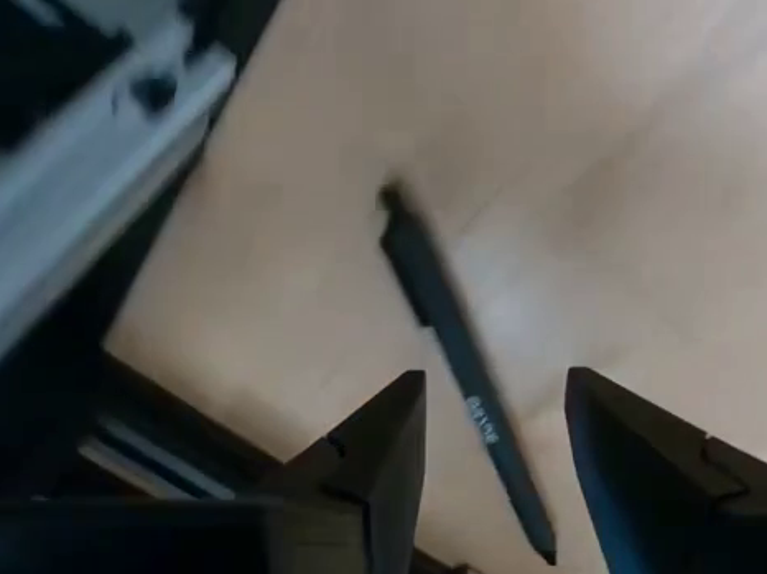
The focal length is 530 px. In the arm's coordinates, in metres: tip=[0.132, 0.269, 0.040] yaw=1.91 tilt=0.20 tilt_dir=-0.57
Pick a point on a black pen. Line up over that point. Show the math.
Black pen: at (405, 240)
Going straight down, the gripper lands at: (506, 288)
Offset right in the picture ~ -0.028 m
Offset up in the picture ~ 0.014 m
Picture right, in the arm's axes = (cos(yaw), sin(yaw)) = (cos(1.91), sin(1.91)) = (-0.333, 0.943)
Picture up, in the arm's axes = (-sin(yaw), cos(yaw)) = (-0.943, -0.333)
Move = offset right * picture right + offset up * picture up = -0.028 * (-0.333, 0.943) + 0.014 * (-0.943, -0.333) = (-0.004, -0.031) m
New position = tip + move = (0.132, 0.269) + (-0.004, -0.031) = (0.128, 0.238) m
Length of the move = sqrt((-0.004)**2 + (-0.031)**2) = 0.031 m
Lined up before the move (within 0.02 m)? 0.031 >= 0.02, so no
